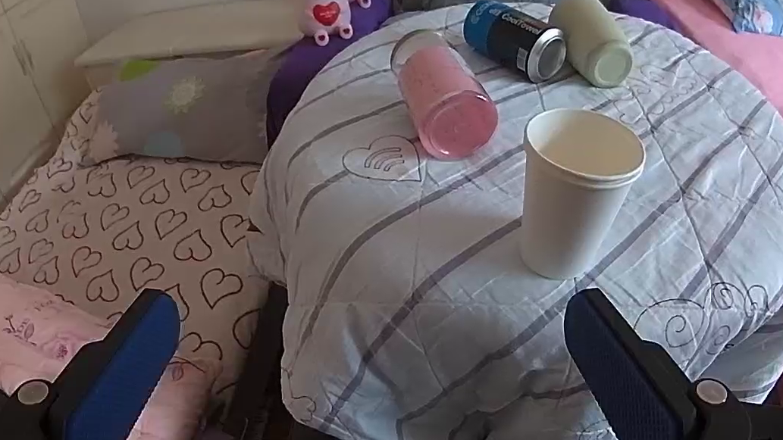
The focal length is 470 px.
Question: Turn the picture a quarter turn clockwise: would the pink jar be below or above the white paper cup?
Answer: above

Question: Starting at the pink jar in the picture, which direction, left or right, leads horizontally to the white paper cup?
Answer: right

